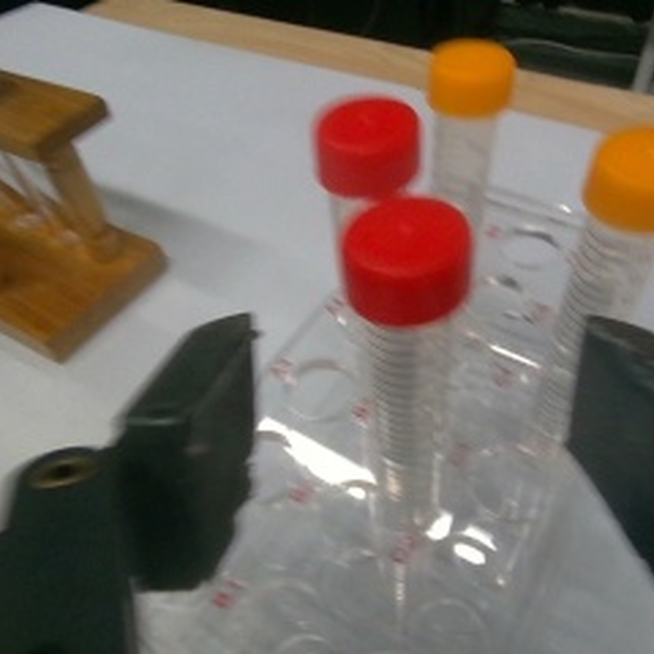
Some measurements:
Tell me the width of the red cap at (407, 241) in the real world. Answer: 1.8 cm
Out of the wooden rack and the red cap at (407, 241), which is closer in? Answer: The red cap is in front.
